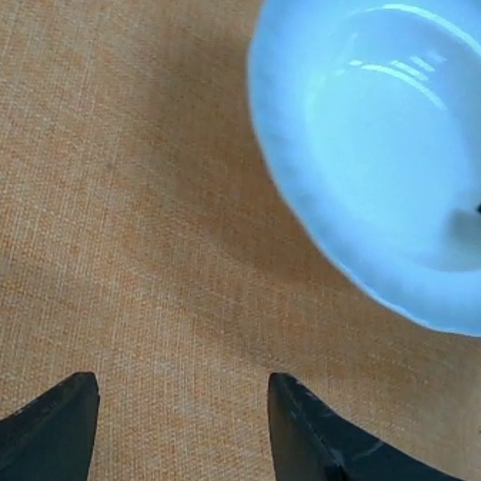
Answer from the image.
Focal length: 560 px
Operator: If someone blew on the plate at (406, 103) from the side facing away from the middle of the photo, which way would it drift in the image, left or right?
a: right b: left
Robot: b
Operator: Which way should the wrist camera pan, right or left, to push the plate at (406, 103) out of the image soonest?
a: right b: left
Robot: b
